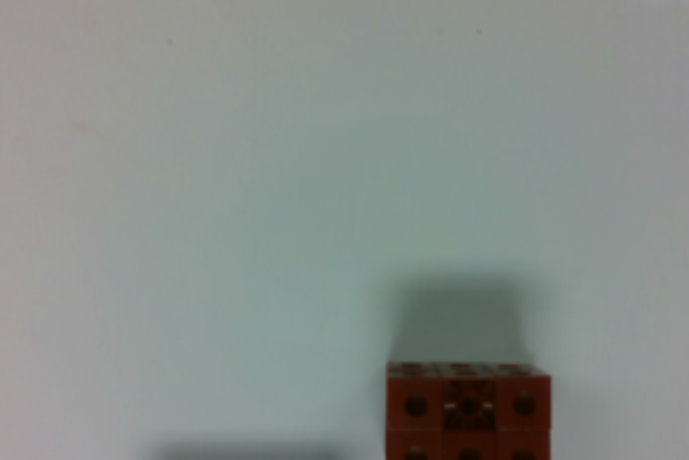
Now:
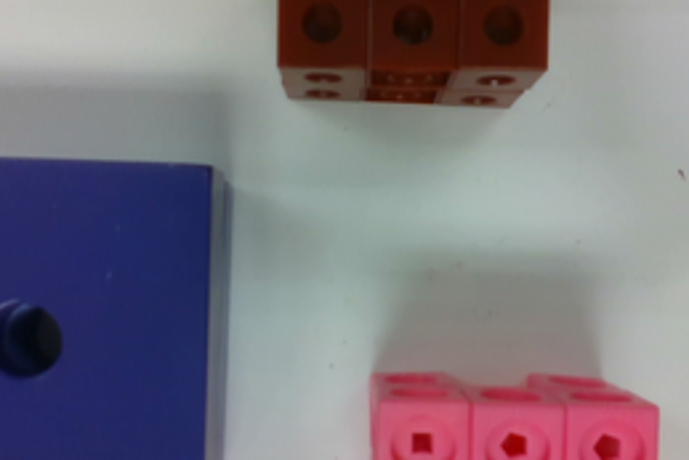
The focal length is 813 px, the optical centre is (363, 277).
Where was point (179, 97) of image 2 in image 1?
[316, 457]
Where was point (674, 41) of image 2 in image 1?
[631, 415]
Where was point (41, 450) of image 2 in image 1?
out of view
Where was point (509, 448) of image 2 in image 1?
out of view
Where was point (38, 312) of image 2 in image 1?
out of view
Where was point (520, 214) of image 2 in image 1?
out of view
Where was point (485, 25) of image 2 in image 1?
[512, 457]
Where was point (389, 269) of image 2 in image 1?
out of view
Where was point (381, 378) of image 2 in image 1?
out of view
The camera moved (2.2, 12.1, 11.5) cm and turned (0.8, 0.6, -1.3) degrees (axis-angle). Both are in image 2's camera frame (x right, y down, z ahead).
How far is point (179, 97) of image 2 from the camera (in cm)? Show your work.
Match in image 1: (316, 457)
Lens distortion: small
Without the rotation = (316, 457) rotated by (-0.8, -0.6, 1.3) degrees = (303, 468)
Disparity in y = 468 - 97 = 371 px
Pixels from centre = 468 - 277 = 191 px
Depth = (focal length * move down - pixels from centre * move ahead) / disparity = (813 * 12.1 - 191 * 11.5) / 371 = (9837.3 - 2196.5) / 371 = 7640.8 / 371 = 20.6 cm
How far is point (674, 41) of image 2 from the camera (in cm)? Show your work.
Match in image 1: (631, 415)
Lens distortion: small
Without the rotation = (631, 415) rotated by (-0.8, -0.6, 1.3) degrees = (619, 432)
Disparity in y = 432 - 41 = 391 px
Pixels from centre = 432 - 277 = 155 px
Depth = (focal length * move down - pixels from centre * move ahead) / disparity = (813 * 12.1 - 155 * 11.5) / 391 = (9837.3 - 1782.5) / 391 = 8054.8 / 391 = 20.6 cm
